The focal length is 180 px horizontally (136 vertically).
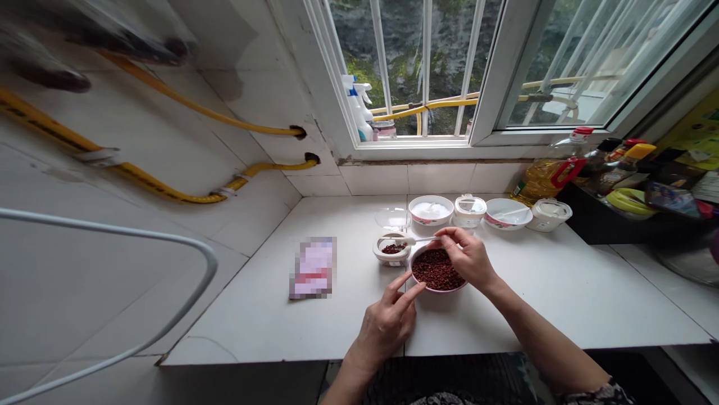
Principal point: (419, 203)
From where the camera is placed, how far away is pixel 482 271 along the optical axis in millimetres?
250

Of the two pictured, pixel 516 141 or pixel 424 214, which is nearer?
pixel 424 214

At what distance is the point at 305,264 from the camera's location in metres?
0.405

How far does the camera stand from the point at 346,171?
0.522m

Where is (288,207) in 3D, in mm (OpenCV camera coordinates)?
(-401, 15, 542)

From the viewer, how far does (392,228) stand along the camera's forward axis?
1.261 feet

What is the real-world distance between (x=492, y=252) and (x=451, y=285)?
6.77 inches

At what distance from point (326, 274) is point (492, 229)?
0.410 m

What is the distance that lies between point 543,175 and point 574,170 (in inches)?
2.39

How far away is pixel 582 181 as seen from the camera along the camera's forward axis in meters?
0.466

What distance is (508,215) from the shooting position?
0.491m

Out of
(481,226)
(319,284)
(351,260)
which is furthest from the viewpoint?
(481,226)

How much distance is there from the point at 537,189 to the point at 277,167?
2.365 feet

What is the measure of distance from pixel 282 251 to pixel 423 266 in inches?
13.46

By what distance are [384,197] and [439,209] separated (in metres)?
0.226

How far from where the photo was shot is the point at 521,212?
0.483 metres

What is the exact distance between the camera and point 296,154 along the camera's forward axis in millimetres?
469

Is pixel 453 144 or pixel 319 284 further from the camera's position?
pixel 453 144

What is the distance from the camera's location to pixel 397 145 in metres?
0.510

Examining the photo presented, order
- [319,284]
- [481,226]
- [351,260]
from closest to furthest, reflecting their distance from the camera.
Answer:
1. [319,284]
2. [351,260]
3. [481,226]

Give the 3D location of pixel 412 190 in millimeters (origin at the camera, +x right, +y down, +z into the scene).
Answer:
(-19, -58, 596)

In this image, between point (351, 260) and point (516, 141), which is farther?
point (516, 141)

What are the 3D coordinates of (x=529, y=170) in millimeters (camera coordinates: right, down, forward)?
(308, -123, 491)
